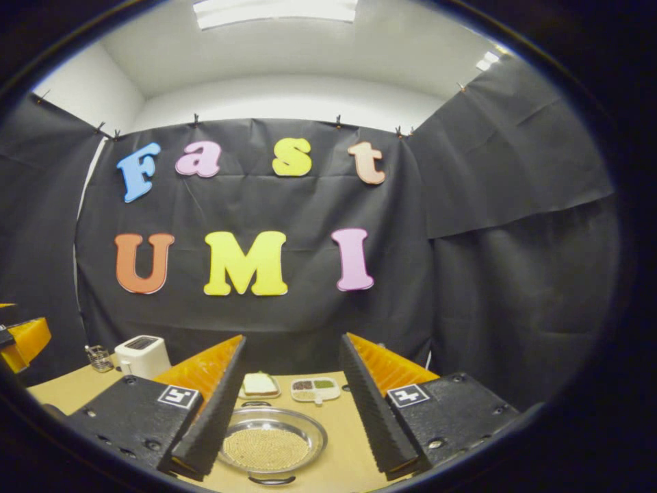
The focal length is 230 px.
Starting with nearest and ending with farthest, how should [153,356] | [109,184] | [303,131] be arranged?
[153,356], [109,184], [303,131]

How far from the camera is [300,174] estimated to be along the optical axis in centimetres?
103.7

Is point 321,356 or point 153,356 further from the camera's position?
point 321,356

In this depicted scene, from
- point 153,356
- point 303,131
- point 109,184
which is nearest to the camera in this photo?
point 153,356

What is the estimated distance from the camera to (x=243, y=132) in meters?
1.022

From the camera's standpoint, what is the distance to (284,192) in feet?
3.277

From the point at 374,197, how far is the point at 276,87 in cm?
161.3

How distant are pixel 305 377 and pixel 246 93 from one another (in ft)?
7.617

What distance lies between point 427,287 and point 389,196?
1.777 ft

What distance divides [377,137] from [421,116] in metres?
1.226

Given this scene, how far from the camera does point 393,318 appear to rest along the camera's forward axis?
982 millimetres

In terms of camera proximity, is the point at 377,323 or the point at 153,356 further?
the point at 377,323

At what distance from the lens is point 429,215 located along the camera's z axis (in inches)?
41.72

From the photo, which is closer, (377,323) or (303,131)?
(377,323)

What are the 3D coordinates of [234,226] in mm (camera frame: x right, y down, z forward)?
(-411, -100, 910)

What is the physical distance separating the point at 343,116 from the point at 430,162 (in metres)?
0.658

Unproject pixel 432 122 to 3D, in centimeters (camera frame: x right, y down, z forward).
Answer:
(63.0, -78.0, 96.0)

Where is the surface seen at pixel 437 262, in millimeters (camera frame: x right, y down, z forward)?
(540, 84, 989)

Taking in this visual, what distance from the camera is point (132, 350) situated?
409mm

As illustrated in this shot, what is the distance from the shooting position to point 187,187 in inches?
34.14

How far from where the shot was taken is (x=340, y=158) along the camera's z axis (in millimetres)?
1103

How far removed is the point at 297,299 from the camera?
3.006 feet

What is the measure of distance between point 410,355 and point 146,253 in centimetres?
137.8
